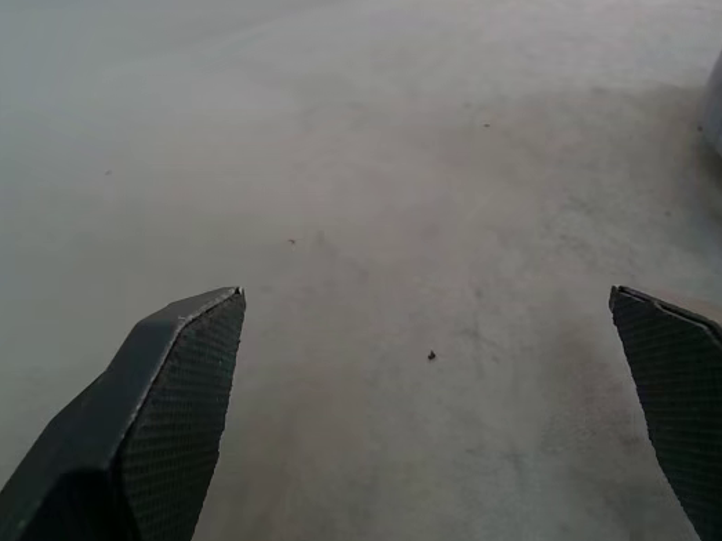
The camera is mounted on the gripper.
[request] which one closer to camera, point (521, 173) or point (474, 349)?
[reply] Point (474, 349).
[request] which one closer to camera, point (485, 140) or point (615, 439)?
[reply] Point (615, 439).
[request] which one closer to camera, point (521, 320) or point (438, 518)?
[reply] Point (438, 518).
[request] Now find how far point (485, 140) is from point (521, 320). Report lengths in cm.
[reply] About 6.1 cm.
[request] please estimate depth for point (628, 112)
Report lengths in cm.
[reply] The camera is 15.4 cm from point (628, 112).
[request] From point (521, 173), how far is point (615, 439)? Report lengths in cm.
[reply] I'd say 7.3 cm.
